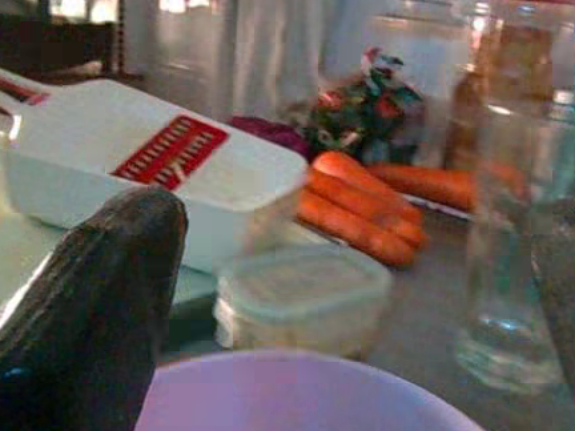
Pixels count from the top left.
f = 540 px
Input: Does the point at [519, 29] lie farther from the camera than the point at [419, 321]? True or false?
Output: True.
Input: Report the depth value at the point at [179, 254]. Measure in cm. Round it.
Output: Approx. 10 cm.
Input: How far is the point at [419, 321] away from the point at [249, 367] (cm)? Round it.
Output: Approx. 18 cm.
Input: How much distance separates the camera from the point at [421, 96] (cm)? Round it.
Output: Approx. 61 cm.
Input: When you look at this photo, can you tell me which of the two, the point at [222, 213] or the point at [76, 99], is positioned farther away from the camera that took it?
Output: The point at [76, 99].
